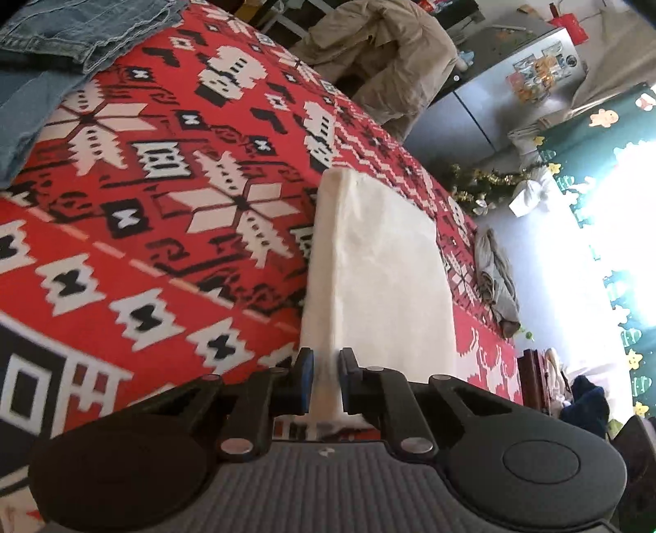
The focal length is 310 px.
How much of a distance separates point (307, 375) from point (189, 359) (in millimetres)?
68

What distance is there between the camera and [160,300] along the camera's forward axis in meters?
0.139

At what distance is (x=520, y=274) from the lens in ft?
4.057

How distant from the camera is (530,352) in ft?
2.570

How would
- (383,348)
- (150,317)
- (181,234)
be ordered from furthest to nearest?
1. (383,348)
2. (181,234)
3. (150,317)

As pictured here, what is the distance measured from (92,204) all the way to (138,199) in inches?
1.16

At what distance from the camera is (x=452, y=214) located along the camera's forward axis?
560 millimetres

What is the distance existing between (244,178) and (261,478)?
8.09 inches

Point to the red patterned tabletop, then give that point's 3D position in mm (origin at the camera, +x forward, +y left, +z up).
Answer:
(172, 197), at (163, 94, 54)

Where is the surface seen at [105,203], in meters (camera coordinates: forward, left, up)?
(0.130, 0.121, 0.045)

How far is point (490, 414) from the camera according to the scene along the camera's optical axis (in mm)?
72

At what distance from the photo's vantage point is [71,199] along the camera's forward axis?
0.115 m

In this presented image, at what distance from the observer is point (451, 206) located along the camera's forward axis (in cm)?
58.1

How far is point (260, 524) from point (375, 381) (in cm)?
6.6

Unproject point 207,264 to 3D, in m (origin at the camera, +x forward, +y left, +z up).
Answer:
(0.167, 0.069, 0.013)

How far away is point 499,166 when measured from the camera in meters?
1.468

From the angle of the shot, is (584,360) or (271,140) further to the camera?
(584,360)

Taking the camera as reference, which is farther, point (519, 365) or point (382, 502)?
point (519, 365)
